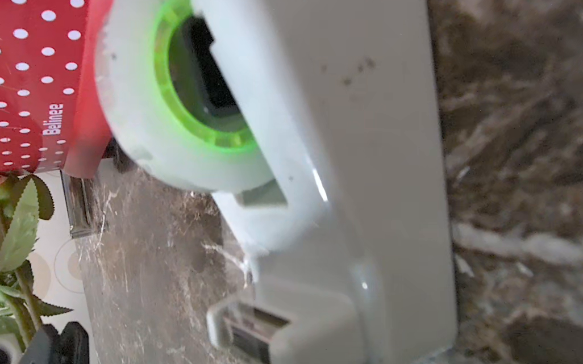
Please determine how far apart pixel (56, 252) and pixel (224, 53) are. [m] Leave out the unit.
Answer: 0.769
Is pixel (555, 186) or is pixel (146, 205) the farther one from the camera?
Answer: pixel (146, 205)
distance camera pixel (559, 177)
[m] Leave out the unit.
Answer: 0.075
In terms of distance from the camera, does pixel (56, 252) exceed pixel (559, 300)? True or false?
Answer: true
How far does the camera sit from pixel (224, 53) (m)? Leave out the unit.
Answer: 0.072
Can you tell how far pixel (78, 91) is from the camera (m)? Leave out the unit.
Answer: 0.224
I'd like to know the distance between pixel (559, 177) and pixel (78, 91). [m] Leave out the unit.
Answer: 0.240
